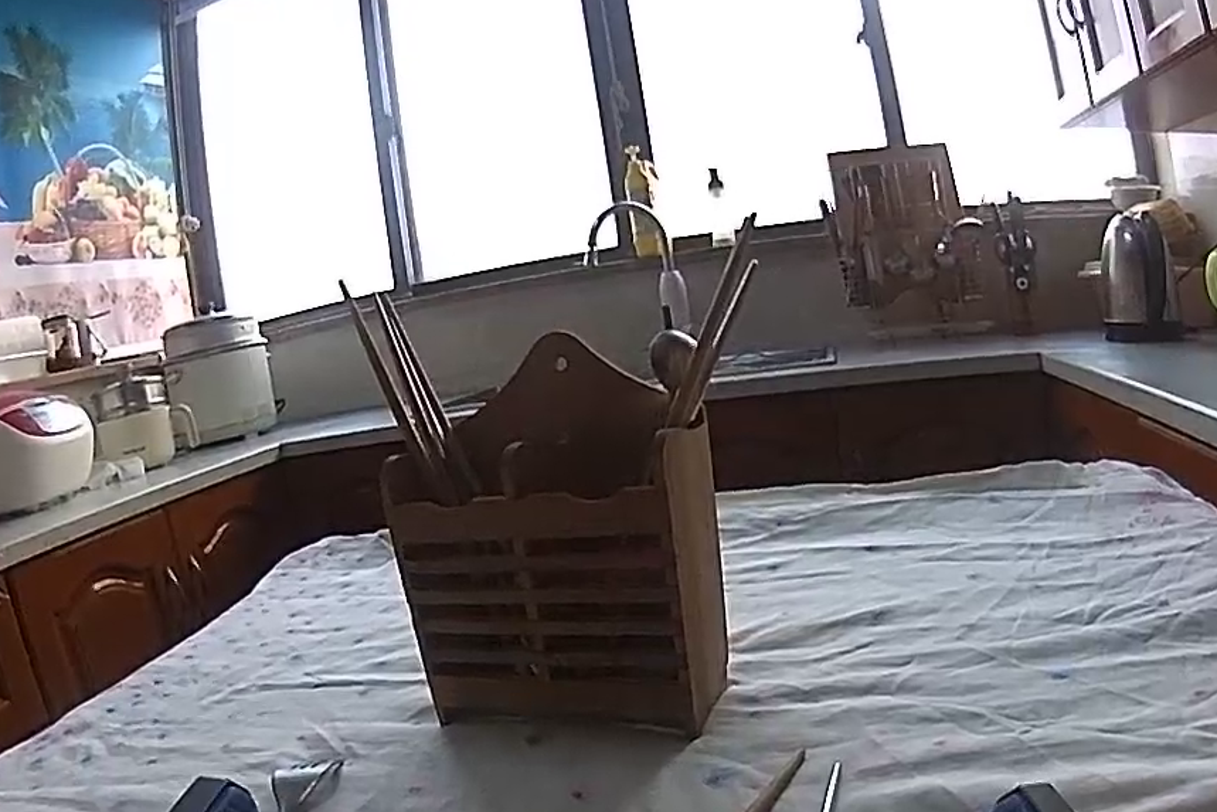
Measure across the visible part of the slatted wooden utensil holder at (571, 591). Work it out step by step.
Real size ≈ 18.9 cm
Edges: (536, 343), (567, 719)
Apparent size = √((567 - 536)² + (719 - 343)²) = 377 px
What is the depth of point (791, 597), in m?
0.537
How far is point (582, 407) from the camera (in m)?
0.434
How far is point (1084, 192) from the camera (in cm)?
179.9
